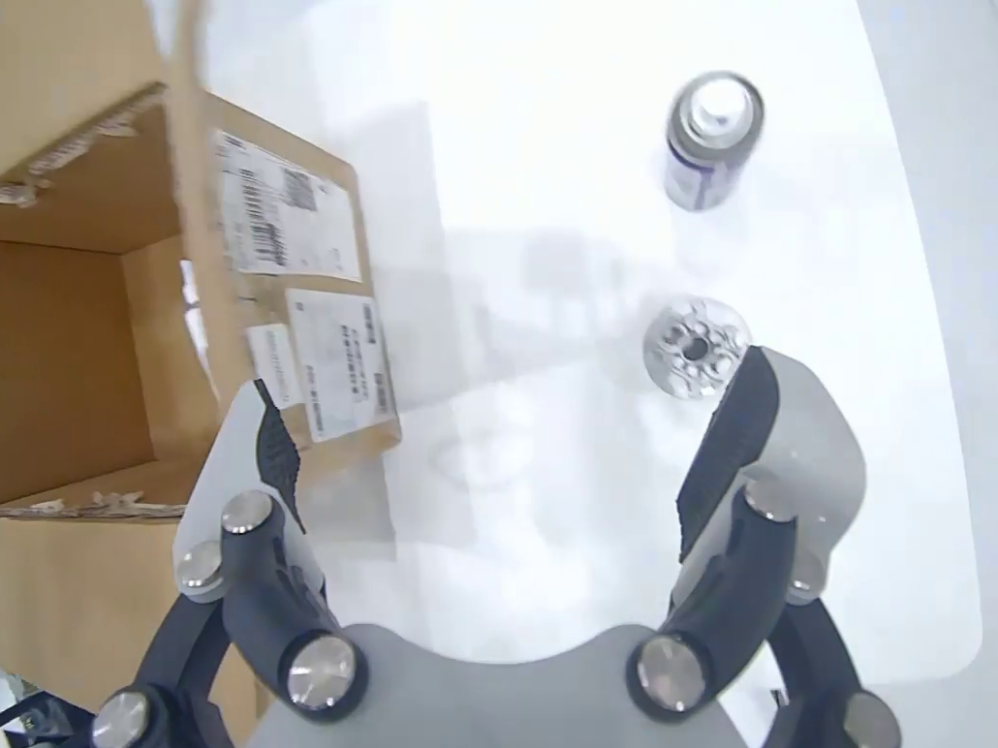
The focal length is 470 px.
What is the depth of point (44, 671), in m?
0.284
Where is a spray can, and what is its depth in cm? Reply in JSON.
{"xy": [715, 118], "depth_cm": 20.8}
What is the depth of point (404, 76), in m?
0.369
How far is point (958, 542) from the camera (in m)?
0.268
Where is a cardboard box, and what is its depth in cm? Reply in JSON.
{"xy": [74, 164], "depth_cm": 28.6}
